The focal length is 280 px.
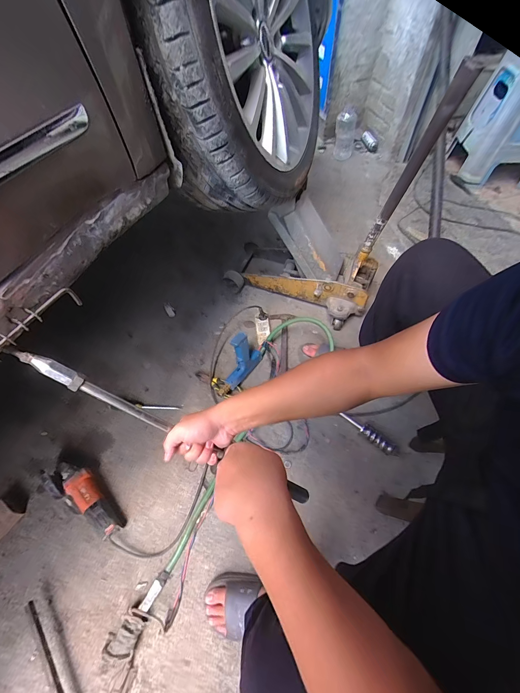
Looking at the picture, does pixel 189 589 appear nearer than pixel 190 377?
Yes

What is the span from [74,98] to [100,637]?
1083 millimetres

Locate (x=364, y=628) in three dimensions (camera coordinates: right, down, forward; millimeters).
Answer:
(92, 248, 249)

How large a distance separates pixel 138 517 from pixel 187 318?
2.359 feet

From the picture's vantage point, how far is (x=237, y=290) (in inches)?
49.28

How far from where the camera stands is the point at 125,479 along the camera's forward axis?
2.838 feet

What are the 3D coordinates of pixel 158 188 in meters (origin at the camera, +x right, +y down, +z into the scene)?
(-0.186, -0.290, 0.520)

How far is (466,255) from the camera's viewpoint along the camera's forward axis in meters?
0.540

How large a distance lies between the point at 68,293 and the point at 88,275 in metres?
0.796

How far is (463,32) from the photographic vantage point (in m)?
1.182

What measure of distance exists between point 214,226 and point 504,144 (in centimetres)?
144.0

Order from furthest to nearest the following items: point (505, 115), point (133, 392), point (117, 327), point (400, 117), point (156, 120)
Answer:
1. point (400, 117)
2. point (505, 115)
3. point (117, 327)
4. point (133, 392)
5. point (156, 120)

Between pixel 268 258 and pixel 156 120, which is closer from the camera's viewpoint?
pixel 156 120

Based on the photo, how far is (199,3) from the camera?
42.9 cm

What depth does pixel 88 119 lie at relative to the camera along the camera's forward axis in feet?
1.225

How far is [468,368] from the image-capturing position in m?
0.279

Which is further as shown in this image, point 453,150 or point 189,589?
point 453,150

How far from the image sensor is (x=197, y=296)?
1.289m

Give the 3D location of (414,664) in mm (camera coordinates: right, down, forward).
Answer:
(137, 283, 251)

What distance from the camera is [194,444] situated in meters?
0.469

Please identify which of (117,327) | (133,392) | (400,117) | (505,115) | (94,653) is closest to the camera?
(94,653)

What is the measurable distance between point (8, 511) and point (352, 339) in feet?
3.982

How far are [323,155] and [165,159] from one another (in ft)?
5.865
